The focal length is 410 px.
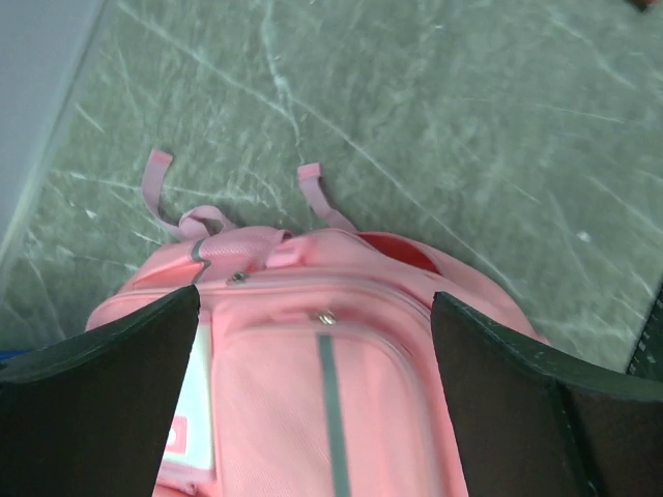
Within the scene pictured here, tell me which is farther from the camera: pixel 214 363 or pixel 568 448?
pixel 214 363

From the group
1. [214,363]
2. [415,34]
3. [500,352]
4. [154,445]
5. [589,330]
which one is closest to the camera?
[500,352]

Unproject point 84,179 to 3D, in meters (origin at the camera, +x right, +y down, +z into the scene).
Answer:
(-0.323, -0.094, 0.528)

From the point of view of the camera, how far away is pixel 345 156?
1.466 ft

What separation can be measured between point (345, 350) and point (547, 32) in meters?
0.391

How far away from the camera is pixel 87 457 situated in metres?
0.083

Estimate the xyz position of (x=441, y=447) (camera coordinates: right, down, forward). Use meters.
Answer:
(0.066, 0.116, 0.237)

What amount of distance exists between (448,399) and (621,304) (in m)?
0.338

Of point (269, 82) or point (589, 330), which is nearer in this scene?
point (589, 330)

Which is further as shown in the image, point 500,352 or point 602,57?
point 602,57

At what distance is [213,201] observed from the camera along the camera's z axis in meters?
0.480

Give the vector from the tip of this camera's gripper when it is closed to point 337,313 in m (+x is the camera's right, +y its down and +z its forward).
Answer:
(0.010, 0.021, 0.105)

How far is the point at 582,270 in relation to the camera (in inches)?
15.01

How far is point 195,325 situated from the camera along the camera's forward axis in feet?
0.480

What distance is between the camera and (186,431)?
28.7cm

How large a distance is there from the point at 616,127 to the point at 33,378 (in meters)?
0.476

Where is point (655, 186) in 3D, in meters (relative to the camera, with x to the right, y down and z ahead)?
(0.303, -0.060, 0.373)

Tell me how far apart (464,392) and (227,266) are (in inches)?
10.93

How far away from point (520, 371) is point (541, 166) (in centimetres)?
37.7

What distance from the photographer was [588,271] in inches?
14.96

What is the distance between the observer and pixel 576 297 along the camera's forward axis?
0.381 metres

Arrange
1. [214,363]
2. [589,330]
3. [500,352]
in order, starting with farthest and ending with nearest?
[589,330]
[214,363]
[500,352]

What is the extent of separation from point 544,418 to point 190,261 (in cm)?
35.7

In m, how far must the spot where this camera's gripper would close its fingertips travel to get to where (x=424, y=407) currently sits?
0.127

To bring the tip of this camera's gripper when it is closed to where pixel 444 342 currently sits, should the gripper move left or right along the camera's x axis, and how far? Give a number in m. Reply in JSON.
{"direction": "right", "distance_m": 0.043}

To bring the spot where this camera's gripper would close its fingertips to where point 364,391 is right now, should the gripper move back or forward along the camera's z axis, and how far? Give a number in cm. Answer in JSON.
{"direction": "forward", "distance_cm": 8.8}

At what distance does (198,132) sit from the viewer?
0.493m
